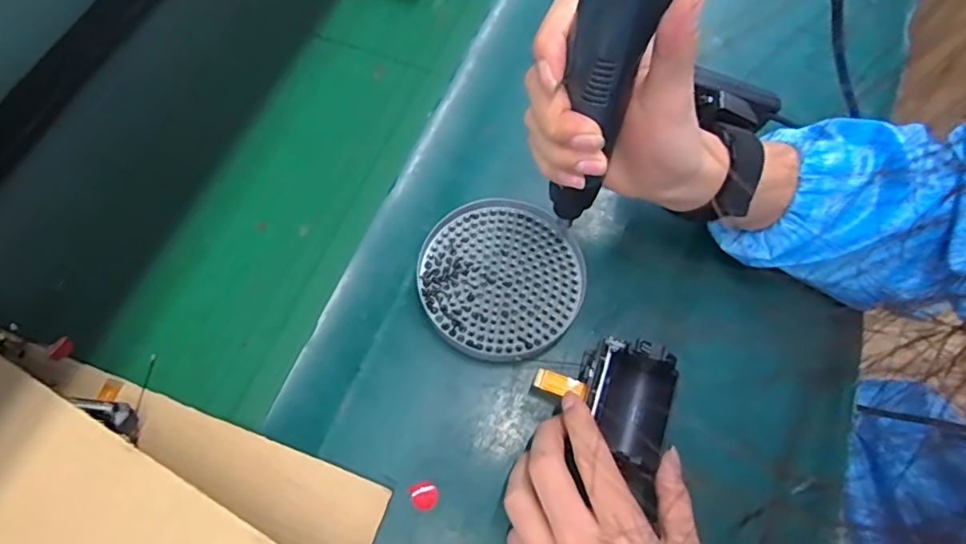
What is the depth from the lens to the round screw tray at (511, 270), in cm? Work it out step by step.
Edges: (415, 280), (586, 280)
Actual size parallel to the image plane ≈ 12.1 cm
Apparent size = 586 - 415 = 171 px
Focal length ≈ 570 px
Depth = focal length × actual size / apparent size = 570 × 12.1 / 171 = 40.3 cm
